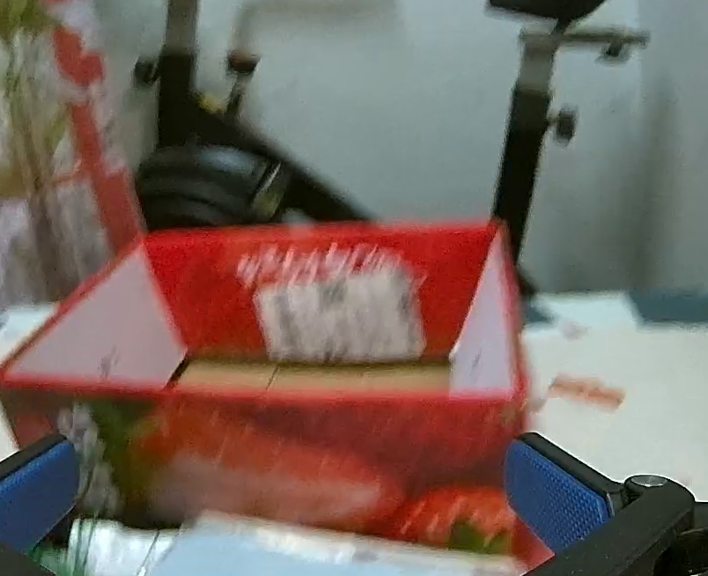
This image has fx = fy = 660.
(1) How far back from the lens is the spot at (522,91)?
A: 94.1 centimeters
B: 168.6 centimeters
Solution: A
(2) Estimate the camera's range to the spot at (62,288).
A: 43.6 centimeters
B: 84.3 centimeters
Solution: B
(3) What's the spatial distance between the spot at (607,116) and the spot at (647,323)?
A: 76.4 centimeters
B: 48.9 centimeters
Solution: A
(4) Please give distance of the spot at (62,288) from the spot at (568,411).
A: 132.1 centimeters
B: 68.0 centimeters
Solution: B
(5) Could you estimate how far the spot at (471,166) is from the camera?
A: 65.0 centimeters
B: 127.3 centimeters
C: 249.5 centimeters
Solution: B
